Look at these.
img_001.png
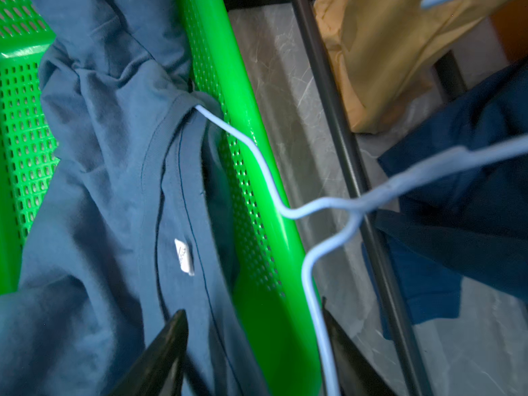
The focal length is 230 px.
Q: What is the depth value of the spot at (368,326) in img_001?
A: 9.5 inches
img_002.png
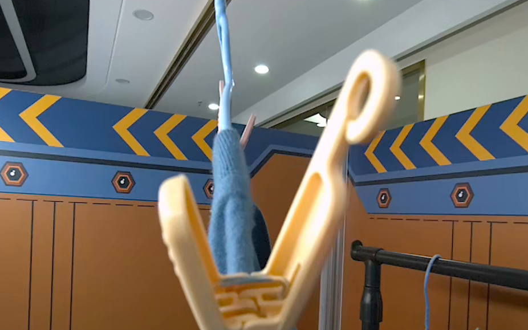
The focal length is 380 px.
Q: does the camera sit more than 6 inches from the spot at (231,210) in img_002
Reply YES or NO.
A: NO
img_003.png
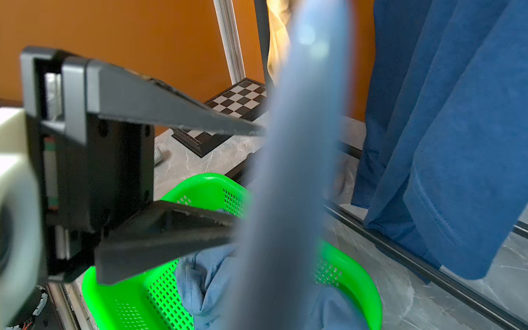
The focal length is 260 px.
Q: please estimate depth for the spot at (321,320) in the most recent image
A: 11.4 inches
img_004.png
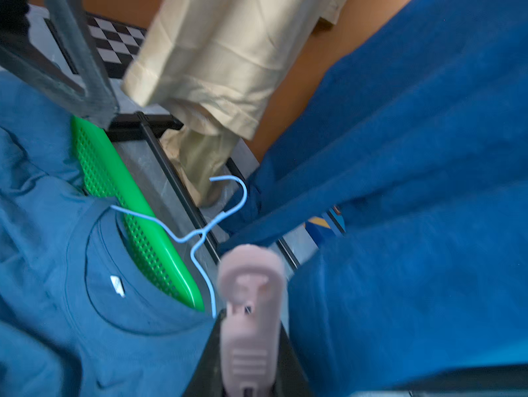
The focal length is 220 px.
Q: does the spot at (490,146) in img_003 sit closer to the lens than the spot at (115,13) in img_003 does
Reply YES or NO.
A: YES
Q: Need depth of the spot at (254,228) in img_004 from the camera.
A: 10.7 inches
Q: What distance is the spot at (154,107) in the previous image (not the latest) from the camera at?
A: 4.5 inches
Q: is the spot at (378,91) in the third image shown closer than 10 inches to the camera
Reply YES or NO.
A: NO
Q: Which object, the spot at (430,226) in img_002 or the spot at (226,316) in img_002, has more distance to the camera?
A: The spot at (430,226) in img_002
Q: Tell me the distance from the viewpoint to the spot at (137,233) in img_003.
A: 5.2 inches
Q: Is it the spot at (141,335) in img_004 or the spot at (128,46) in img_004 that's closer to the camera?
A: The spot at (141,335) in img_004
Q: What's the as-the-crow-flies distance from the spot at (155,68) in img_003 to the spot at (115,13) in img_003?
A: 5.8 inches
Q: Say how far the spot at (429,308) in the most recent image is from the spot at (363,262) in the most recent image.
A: 1.1 inches
